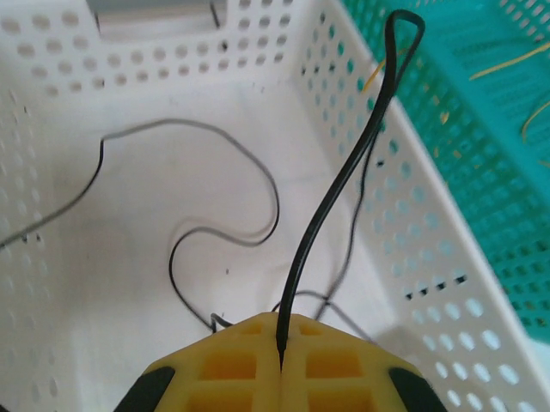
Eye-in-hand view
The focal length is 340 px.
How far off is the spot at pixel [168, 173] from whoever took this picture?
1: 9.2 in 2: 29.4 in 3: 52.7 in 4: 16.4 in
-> 1: 9.2 in
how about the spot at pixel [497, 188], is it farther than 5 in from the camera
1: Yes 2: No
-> 1: Yes
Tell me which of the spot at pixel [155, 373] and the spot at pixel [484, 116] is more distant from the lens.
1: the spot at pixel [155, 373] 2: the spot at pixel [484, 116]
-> 2: the spot at pixel [484, 116]
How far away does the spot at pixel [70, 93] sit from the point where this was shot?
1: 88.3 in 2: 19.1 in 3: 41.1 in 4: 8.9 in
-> 4: 8.9 in
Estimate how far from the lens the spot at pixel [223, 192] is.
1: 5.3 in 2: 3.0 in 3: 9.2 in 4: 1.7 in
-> 3: 9.2 in
